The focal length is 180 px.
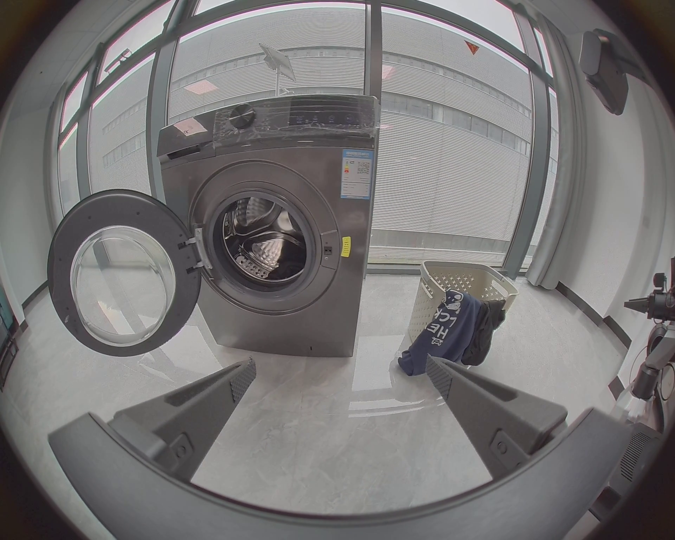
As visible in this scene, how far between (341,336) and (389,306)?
470mm

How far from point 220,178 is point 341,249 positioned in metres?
0.360

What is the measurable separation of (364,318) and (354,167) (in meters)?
0.728

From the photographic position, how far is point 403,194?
3.732 feet

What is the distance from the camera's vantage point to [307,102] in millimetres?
301

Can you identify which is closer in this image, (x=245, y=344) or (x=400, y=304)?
(x=245, y=344)

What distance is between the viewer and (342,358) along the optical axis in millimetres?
695

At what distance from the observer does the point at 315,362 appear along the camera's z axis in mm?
673

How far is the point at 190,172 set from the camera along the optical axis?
0.362 meters

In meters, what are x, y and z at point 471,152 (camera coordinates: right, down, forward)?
(0.957, -0.833, 0.972)

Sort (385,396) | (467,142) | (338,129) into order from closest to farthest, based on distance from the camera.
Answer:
(338,129) < (385,396) < (467,142)

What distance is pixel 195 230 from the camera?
0.446m

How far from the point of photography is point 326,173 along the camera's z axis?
1.237 ft

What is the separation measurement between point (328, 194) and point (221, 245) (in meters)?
0.376

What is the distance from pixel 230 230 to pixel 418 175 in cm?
115.8

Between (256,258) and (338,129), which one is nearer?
(338,129)

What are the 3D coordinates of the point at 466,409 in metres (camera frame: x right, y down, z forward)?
(0.053, 0.057, 0.053)

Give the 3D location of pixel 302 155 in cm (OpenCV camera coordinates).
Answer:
(-7.6, -24.9, 35.8)

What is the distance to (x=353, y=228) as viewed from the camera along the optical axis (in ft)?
1.440

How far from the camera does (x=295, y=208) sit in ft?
1.380

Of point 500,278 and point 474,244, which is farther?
point 474,244

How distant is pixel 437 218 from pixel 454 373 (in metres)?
1.406

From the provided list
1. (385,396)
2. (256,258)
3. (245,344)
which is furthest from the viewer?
(256,258)
